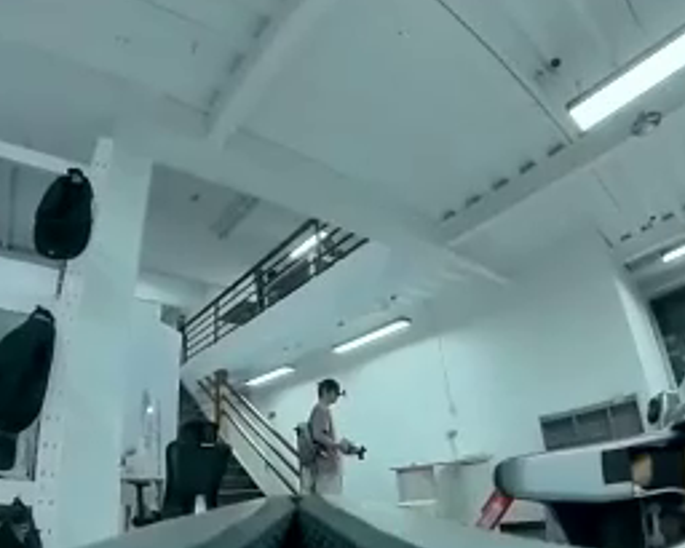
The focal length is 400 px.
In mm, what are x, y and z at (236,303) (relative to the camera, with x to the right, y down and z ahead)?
(-1456, 403, 5433)

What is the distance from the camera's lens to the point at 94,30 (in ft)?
5.105

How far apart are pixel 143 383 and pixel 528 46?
4.049 m

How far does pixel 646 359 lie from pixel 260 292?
165.02 inches

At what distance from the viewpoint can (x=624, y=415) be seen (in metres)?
2.929

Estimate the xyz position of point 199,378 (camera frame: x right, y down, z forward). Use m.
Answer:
(-1.934, 1.424, 5.142)

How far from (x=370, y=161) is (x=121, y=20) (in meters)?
1.692

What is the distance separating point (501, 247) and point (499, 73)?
1980mm

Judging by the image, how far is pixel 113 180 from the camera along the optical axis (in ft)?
5.086

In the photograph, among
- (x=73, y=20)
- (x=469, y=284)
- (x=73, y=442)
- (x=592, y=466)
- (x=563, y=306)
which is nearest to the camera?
(x=592, y=466)

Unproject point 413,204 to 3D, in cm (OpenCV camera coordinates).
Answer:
(55.4, -54.1, 314.6)

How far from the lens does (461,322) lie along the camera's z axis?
4.252 metres

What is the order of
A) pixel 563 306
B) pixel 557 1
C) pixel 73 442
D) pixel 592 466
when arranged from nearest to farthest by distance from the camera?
1. pixel 592 466
2. pixel 73 442
3. pixel 557 1
4. pixel 563 306

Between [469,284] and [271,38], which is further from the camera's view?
[469,284]

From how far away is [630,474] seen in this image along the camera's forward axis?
0.188 metres

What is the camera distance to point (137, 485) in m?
2.333

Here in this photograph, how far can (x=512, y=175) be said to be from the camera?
2.925m

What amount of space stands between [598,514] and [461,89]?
2.382m

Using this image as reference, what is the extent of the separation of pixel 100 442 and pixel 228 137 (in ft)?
5.617

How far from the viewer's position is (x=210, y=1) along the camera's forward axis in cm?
158.2

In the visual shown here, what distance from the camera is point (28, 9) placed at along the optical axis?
135.0 centimetres

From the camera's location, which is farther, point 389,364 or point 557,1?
point 389,364

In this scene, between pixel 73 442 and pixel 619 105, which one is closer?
pixel 73 442
